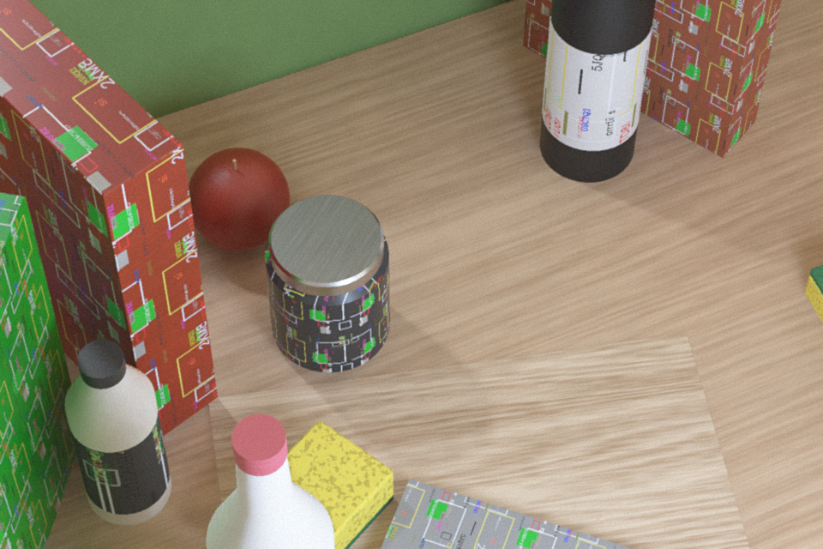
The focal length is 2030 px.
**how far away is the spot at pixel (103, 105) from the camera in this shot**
Around 1.27 metres

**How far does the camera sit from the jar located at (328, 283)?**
Around 1.41 metres

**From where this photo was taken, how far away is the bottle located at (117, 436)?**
Around 1.33 metres

